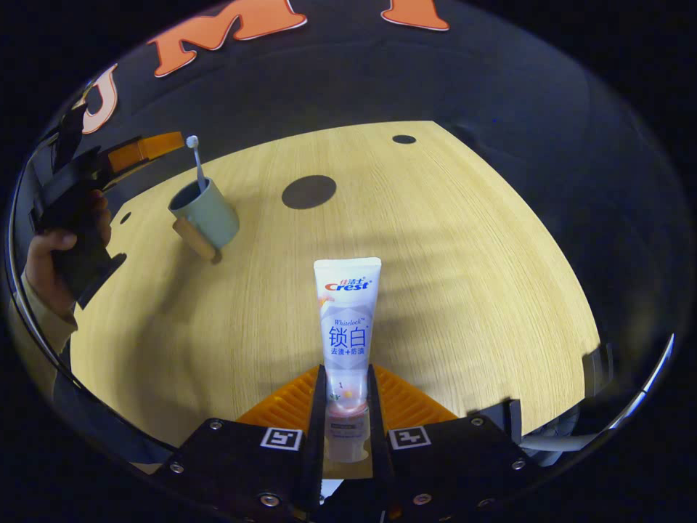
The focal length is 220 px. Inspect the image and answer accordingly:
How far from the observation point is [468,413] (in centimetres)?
13.0

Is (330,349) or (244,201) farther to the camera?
(244,201)

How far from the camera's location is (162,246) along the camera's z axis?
12.17 inches

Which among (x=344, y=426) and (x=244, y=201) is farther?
(x=244, y=201)

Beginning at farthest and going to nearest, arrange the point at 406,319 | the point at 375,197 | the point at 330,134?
the point at 330,134
the point at 375,197
the point at 406,319

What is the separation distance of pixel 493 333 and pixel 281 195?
1.134ft

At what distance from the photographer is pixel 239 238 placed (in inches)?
10.89

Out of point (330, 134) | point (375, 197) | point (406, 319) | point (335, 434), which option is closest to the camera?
point (335, 434)

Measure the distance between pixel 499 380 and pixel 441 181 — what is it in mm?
309

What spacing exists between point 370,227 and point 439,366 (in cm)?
18.6

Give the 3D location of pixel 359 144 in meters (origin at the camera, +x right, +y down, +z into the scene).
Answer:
(0.024, -0.264, 0.370)

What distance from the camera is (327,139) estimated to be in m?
0.391

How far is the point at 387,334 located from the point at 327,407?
9.8 centimetres

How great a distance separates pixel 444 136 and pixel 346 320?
0.506m

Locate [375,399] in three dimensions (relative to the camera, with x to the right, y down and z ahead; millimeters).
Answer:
(15, 83, 94)

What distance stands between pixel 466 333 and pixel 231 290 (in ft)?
0.865

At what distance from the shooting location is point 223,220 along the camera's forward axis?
9.96 inches

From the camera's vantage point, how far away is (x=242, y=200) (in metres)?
0.323

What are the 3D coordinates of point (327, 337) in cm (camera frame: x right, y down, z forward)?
(-1.2, 4.8, 11.6)

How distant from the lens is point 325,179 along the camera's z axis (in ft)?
1.042

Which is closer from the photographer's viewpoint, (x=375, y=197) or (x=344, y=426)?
(x=344, y=426)

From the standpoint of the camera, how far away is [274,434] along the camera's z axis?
55 millimetres

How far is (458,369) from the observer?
15.9 cm
